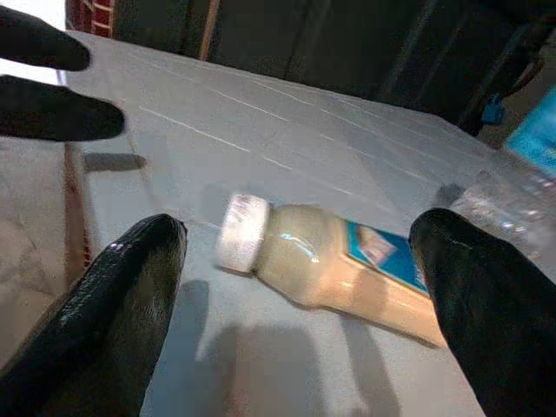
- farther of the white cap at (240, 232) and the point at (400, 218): the point at (400, 218)
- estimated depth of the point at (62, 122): 16.0 centimeters
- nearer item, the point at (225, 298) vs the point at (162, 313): the point at (162, 313)
